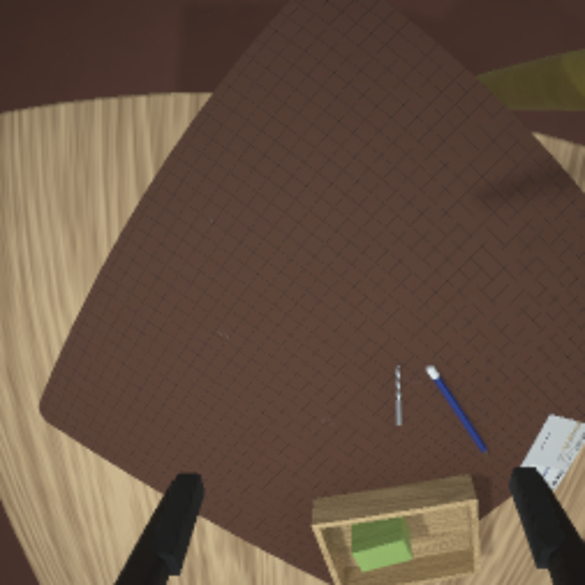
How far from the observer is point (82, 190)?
1.269 ft

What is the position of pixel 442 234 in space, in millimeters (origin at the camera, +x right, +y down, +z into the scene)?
(111, -47, 371)

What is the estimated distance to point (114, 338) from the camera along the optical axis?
1.411ft

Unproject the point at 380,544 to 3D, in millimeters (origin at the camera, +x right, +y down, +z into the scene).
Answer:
(82, 238, 429)

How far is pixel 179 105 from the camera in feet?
1.176

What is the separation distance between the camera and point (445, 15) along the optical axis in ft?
3.604

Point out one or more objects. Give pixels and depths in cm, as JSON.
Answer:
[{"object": "block", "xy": [380, 542], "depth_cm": 43.2}, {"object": "tray", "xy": [428, 532], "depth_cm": 47.1}, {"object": "card", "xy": [556, 447], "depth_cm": 42.1}, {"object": "pencil", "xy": [456, 408], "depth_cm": 41.2}]

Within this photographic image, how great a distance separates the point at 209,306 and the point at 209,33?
1035 mm

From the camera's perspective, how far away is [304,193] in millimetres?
372

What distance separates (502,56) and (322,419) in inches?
43.43

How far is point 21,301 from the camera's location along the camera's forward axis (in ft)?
1.398

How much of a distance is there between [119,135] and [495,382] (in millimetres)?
372

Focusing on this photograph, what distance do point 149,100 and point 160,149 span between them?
40mm

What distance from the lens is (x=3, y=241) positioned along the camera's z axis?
1.336 feet

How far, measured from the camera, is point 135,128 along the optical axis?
36.7 centimetres
